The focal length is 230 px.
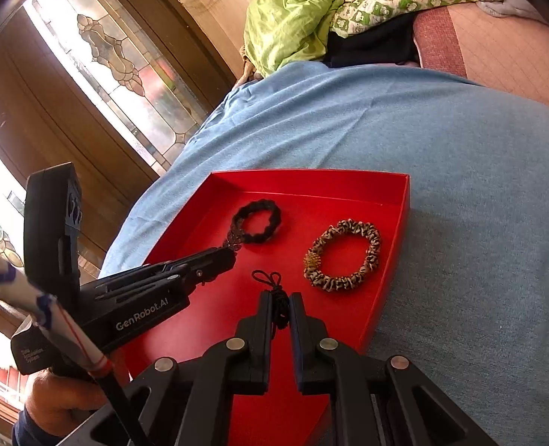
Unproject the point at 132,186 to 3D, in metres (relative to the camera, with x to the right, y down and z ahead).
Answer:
(-0.569, -0.156, 0.795)

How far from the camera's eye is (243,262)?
0.210 meters

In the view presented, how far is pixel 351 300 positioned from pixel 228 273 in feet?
0.379

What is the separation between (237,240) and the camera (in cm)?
21.6

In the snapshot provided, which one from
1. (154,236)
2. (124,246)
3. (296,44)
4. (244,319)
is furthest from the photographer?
(296,44)

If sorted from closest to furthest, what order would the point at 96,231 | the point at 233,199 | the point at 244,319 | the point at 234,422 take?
the point at 244,319, the point at 234,422, the point at 233,199, the point at 96,231

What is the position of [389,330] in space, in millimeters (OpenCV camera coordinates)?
(74, 68, 122)

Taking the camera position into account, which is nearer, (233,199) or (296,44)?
(233,199)

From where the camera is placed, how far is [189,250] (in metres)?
0.259

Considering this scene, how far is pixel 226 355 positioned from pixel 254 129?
395mm

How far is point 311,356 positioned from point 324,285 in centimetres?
8.2

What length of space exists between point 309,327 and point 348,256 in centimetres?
8.9

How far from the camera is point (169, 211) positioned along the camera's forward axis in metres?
0.350

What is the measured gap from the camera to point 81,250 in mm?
677

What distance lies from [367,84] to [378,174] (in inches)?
11.96

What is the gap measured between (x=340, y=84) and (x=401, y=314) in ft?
1.317

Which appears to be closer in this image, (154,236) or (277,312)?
(277,312)

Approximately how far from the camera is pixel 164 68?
749 mm

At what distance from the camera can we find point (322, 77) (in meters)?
0.383

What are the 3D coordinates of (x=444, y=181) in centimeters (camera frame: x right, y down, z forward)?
(15.7, -4.2, 16.8)

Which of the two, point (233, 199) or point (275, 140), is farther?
point (275, 140)

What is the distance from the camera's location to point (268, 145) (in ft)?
1.103

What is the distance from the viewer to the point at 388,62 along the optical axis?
392 mm
